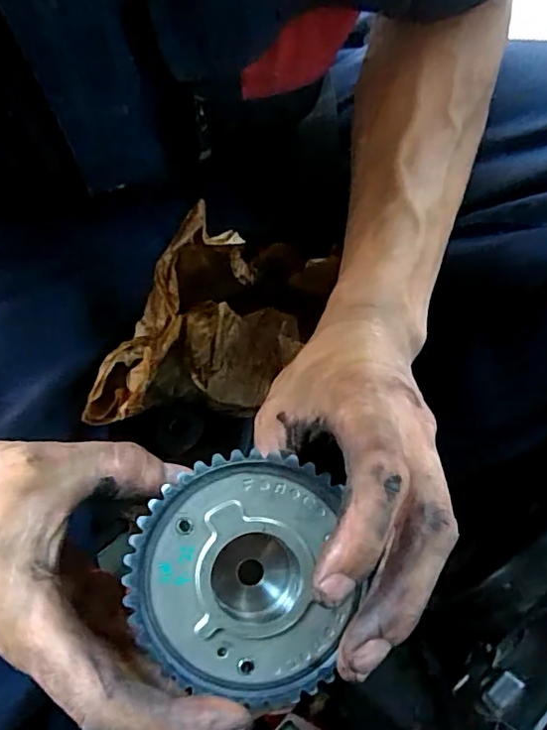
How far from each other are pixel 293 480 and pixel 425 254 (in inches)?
6.07

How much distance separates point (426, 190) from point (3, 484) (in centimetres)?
24.9

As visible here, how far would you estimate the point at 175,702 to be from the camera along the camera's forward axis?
16.0 centimetres

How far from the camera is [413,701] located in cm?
44.5

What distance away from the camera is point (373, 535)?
164mm

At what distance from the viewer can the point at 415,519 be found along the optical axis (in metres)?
0.18

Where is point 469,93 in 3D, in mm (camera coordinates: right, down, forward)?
(104, -137, 328)

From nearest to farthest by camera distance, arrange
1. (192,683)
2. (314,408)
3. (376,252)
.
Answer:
(192,683) < (314,408) < (376,252)

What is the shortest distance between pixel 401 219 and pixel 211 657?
0.23 meters

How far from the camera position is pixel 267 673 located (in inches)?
7.33

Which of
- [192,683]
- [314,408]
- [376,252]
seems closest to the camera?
[192,683]

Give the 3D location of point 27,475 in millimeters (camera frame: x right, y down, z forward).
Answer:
(-90, 43, 198)

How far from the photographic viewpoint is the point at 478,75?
33.4 cm

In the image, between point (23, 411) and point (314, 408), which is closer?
point (314, 408)

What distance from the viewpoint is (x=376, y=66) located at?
13.84 inches

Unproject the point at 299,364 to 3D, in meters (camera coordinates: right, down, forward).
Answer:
(0.012, 0.004, 0.263)

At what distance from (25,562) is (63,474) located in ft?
0.11

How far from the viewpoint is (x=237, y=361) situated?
354 mm

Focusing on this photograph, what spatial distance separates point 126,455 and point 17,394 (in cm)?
12.5

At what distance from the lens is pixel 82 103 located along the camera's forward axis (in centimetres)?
27.2

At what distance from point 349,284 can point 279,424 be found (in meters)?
0.09
